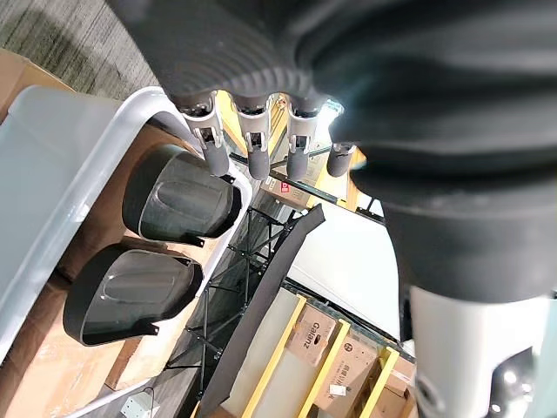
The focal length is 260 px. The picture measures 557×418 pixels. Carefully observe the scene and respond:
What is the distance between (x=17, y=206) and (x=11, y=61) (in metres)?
0.316

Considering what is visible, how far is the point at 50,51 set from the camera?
1.948 ft

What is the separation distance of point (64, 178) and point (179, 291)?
290mm

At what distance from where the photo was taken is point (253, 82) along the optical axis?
8.0 centimetres

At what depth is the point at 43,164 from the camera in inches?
11.98

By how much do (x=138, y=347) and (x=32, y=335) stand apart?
232mm

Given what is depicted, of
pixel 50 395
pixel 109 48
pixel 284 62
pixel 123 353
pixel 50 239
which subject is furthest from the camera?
pixel 109 48

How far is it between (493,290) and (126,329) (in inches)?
19.03

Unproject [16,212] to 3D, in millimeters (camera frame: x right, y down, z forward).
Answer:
(-299, -4, 291)

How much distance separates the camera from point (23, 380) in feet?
1.095

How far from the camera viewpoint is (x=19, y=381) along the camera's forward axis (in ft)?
1.083

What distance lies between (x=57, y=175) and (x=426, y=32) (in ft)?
1.232

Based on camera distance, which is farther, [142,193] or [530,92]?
[142,193]

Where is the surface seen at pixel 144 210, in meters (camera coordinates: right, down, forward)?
(-0.190, -0.009, 0.355)

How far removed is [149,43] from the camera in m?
0.066

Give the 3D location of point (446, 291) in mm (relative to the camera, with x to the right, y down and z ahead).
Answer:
(34, 16, 56)

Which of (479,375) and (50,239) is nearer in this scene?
(479,375)

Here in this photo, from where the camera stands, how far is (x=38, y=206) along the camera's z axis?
28.7 centimetres

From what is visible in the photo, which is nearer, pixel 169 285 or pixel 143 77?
pixel 169 285

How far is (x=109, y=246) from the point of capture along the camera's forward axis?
0.338 metres

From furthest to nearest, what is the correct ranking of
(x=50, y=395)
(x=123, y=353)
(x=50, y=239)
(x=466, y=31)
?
(x=123, y=353)
(x=50, y=395)
(x=50, y=239)
(x=466, y=31)

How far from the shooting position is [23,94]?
1.235 ft

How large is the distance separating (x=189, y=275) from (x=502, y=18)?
0.560 m
